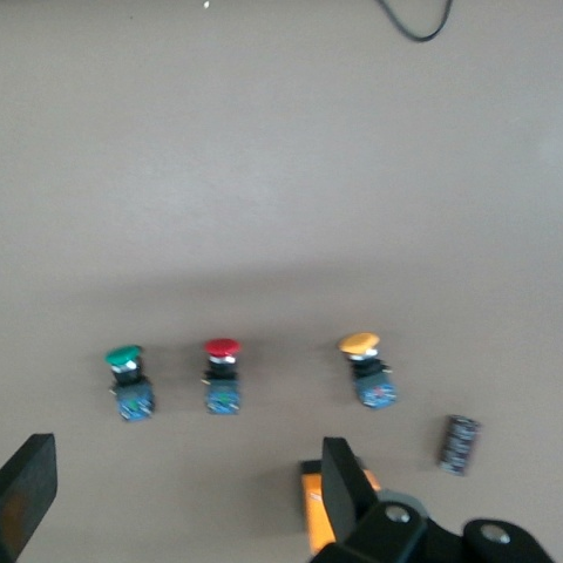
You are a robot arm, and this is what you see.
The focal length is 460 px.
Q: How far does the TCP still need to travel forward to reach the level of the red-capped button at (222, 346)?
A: 33.0 cm
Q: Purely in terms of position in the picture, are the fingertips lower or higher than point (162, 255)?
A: Lower
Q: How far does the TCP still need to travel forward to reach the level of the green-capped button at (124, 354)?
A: 33.1 cm
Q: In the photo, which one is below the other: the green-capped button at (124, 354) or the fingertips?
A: The fingertips
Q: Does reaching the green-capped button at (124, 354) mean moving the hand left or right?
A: Left
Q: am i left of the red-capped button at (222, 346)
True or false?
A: True
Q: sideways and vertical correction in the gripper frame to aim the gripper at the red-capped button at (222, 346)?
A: Right by 1.3 cm and down by 4.8 cm
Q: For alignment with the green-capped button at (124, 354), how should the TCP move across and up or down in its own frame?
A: Left by 9.4 cm and down by 5.7 cm
